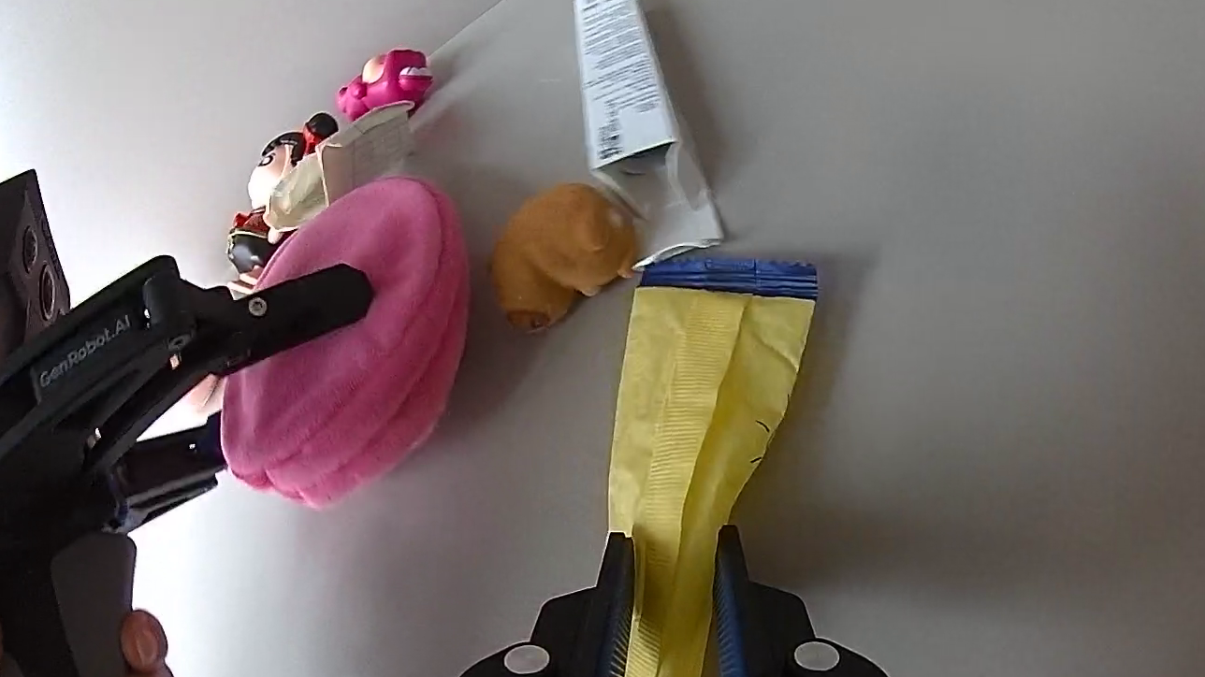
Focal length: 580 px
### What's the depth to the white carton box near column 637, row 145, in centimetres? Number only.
15.6

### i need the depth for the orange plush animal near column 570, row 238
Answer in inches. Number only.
5.9

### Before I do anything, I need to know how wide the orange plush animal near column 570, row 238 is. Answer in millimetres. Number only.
45

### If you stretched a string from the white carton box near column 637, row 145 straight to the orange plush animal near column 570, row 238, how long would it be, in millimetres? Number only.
36

